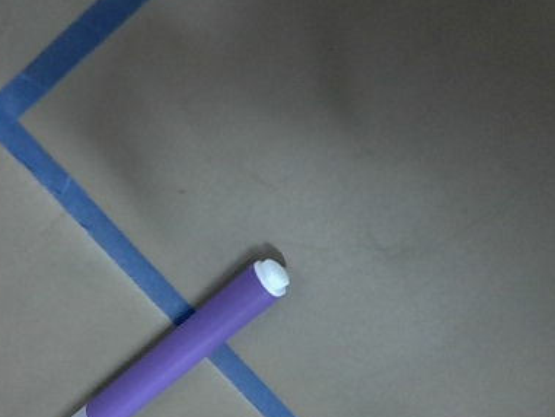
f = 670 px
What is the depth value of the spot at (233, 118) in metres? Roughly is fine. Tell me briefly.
0.21 m.
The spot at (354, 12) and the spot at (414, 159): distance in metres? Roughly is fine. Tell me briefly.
The distance is about 0.05 m.
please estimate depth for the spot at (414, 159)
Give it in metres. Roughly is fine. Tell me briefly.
Around 0.22 m.
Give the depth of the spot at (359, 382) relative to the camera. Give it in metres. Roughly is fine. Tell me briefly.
Somewhere near 0.26 m.
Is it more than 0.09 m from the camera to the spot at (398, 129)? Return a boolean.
True
